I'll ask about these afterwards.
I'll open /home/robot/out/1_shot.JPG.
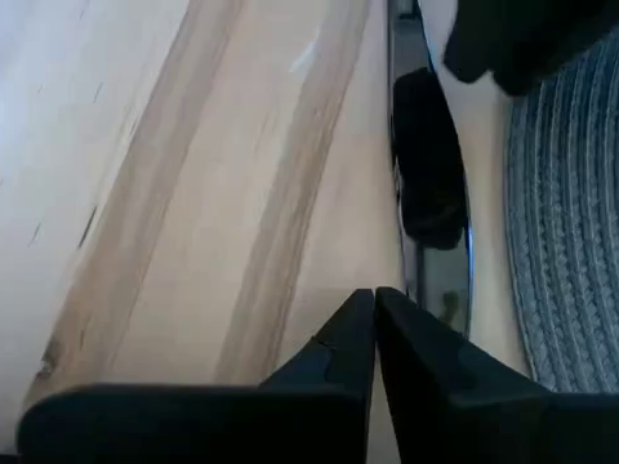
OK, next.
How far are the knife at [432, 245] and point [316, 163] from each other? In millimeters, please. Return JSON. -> {"result_mm": 37}
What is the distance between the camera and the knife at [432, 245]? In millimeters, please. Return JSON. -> {"result_mm": 106}
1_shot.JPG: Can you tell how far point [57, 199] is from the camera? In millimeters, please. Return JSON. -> {"result_mm": 113}
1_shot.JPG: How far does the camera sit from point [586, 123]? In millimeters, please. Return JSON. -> {"result_mm": 113}
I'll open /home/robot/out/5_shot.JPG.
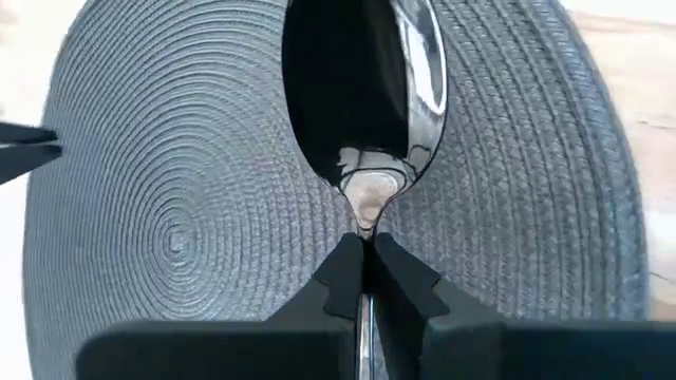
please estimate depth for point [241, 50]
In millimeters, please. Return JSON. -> {"result_mm": 171}
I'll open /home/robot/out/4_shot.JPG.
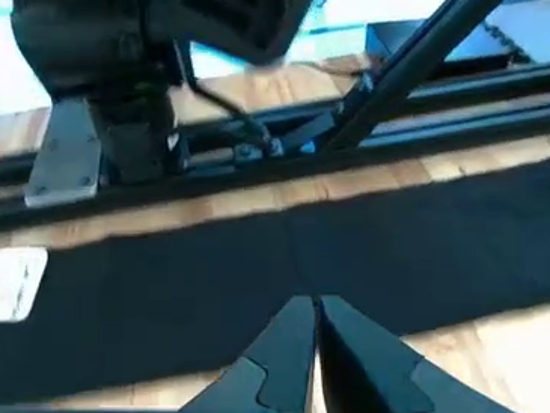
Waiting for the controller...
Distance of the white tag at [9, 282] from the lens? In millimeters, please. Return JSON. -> {"result_mm": 312}
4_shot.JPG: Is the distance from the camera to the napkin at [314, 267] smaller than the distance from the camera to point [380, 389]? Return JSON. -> {"result": false}
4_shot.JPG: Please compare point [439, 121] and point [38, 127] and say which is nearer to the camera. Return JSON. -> {"result": "point [439, 121]"}
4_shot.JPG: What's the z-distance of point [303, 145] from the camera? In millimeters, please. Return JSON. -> {"result_mm": 365}
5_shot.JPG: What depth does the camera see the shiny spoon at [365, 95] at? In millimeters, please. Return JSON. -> {"result_mm": 93}
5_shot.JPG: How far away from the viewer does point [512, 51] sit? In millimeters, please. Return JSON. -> {"result_mm": 113}
